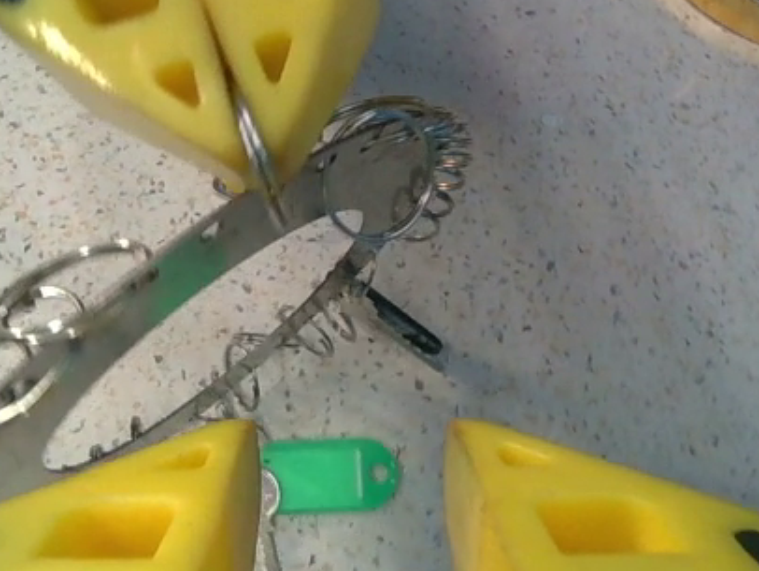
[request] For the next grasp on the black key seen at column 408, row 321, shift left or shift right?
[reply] Right for the black key seen at column 408, row 321.
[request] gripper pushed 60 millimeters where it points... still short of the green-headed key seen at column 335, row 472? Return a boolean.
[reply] true
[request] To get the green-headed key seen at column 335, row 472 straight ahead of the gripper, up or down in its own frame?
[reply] Shift down.
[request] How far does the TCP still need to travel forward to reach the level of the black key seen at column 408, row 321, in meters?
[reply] Close to 0.151 meters.
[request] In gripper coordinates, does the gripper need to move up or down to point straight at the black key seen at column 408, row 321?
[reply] Move the gripper down.
